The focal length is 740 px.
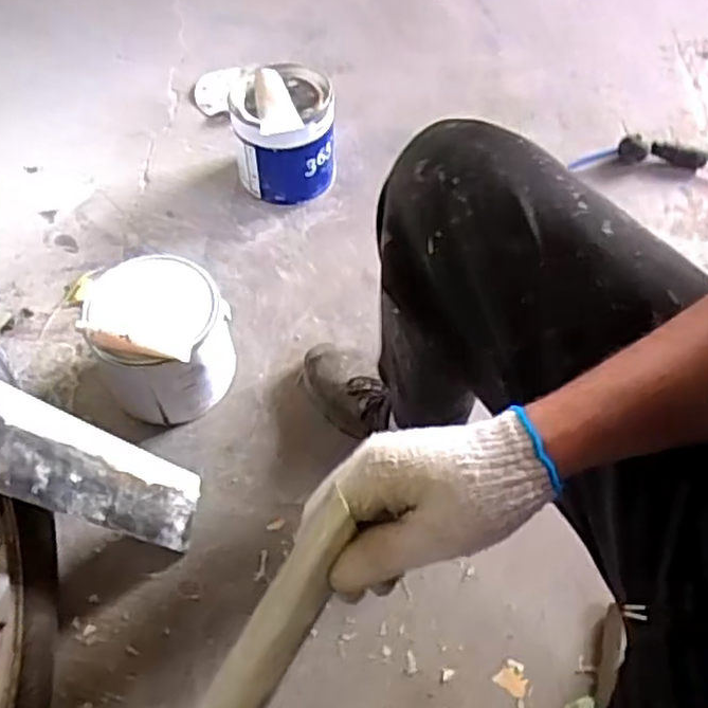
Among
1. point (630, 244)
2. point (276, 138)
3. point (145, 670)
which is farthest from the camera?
point (276, 138)

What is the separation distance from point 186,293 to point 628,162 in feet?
2.525

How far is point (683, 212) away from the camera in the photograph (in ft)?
3.737

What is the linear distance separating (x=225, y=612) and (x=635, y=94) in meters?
1.097

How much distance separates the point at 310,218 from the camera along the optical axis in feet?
3.710

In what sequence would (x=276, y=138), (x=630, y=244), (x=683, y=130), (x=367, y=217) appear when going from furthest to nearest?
(x=683, y=130) → (x=367, y=217) → (x=276, y=138) → (x=630, y=244)

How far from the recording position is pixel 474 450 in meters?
0.375

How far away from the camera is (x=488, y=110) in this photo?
1.254 m

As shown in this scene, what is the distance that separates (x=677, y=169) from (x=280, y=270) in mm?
673

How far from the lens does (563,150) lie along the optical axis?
1.198 meters

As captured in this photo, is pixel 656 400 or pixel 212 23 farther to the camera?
pixel 212 23

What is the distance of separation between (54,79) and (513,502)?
1338 millimetres

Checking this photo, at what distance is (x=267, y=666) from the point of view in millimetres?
370

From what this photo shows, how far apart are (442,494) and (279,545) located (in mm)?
523

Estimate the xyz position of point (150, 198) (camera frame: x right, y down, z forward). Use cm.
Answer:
(-32.2, -24.7, 116.0)

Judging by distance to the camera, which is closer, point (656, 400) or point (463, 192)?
point (656, 400)

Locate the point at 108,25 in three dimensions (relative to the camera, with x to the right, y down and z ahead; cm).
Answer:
(-46.6, -62.3, 137.3)

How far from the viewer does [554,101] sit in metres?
1.273

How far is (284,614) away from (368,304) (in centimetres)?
70.9

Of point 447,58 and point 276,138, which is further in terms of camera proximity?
point 447,58

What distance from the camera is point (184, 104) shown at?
129.4 centimetres

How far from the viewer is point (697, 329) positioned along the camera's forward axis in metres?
0.404

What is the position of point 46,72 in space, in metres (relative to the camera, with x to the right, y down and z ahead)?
(-0.587, -0.537, 1.385)
